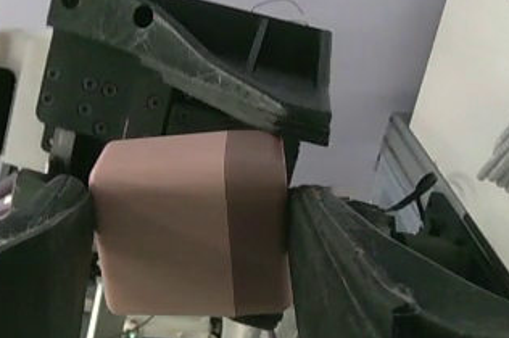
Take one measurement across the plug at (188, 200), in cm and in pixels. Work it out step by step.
True size ~ 4.2 cm
Edge pixels: (185, 133), (195, 316)
Apparent size = sqrt((195 - 185)**2 + (316 - 133)**2) = 183 px
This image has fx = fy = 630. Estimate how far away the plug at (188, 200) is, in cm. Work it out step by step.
Distance = focal length * true size / apparent size = 630 * 4.2 / 183 = 14.5 cm
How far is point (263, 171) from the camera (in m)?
0.135
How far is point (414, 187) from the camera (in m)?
0.723
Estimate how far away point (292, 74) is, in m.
0.207
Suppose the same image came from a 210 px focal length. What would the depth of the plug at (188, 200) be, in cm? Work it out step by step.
Distance = focal length * true size / apparent size = 210 * 4.2 / 183 = 4.8 cm
